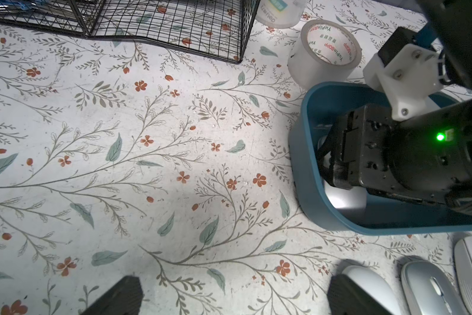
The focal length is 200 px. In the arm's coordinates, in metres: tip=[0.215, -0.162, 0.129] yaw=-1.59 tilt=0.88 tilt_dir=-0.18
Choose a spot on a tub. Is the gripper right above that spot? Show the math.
Tub: at (305, 166)
Where the gripper would land: (211, 271)
Error right in the image ≈ 0.091 m
Error up in the image ≈ 0.094 m
Image right, in the arm's axes = (cos(yaw), sin(yaw)) = (cos(-1.59), sin(-1.59)) = (-0.019, -1.000)
Image up, in the arm's axes = (-sin(yaw), cos(yaw)) = (1.000, -0.019)
Move = error right * image right + error up * image up = 0.091 * (-0.019, -1.000) + 0.094 * (1.000, -0.019) = (0.092, -0.093) m
Goal = tip + move = (0.215, -0.162) + (0.092, -0.093) = (0.307, -0.255) m
Distance to move = sqrt(0.092^2 + (-0.093)^2) = 0.131 m
Lined up (within 0.02 m)? 0.131 >= 0.02, so no
